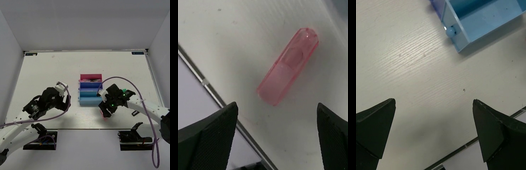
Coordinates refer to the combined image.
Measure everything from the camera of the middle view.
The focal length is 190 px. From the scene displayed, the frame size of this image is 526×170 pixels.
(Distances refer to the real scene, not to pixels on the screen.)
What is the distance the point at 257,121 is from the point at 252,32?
10.3 centimetres

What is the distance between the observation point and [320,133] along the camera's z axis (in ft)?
0.418

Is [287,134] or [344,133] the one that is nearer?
[344,133]

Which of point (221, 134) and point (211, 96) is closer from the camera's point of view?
point (221, 134)

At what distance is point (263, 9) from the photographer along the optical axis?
166 millimetres

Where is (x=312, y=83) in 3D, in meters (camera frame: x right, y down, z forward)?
(0.049, -0.001, 0.179)

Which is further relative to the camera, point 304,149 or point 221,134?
point 304,149

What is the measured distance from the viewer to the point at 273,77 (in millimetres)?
188

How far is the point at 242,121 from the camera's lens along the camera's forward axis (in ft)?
0.763

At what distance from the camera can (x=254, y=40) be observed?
182mm

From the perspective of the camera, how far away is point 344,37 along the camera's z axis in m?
0.151

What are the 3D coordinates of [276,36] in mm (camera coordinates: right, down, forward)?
(13, -44, 172)

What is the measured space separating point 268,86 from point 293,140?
7.4 centimetres

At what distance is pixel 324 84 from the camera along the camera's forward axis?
0.573 feet

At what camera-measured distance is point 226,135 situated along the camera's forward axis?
4.98 inches

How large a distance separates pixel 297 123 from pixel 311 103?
3.1 cm

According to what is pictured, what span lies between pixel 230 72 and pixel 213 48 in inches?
1.22

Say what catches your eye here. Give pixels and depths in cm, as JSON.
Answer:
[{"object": "unsorted pink stick", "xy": [288, 66], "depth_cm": 17.7}]
